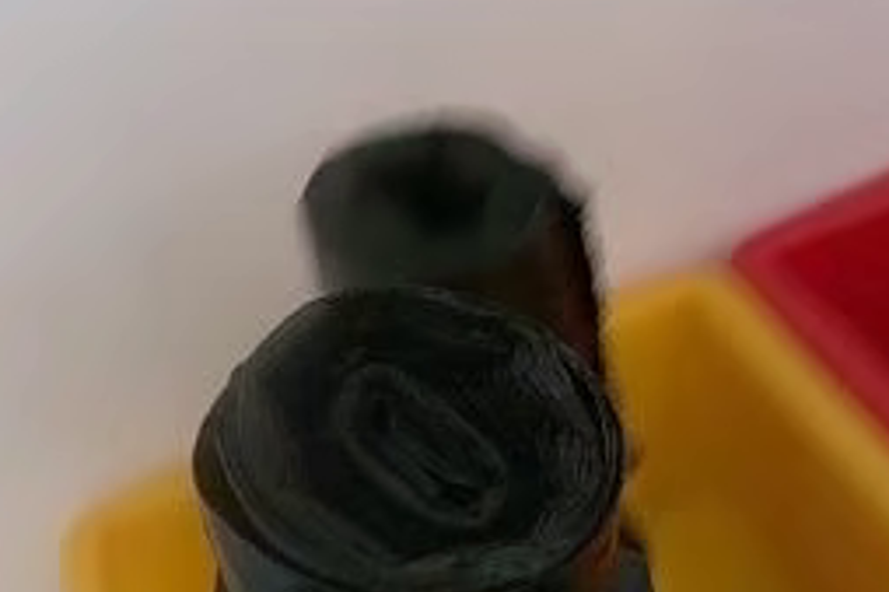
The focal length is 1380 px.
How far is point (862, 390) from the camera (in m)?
0.306
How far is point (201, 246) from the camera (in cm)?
30.4
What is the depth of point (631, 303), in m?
0.348
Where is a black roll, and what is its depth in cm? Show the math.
Position in the image: (439, 204)
Edges: (311, 180), (592, 264)
Size in pixels = sqrt((592 - 311)^2 + (264 - 180)^2) = 293 px
Actual size: about 5.0 cm
Distance = focal length * actual size / size in pixels = 1380 * 5.0 / 293 = 23.5 cm
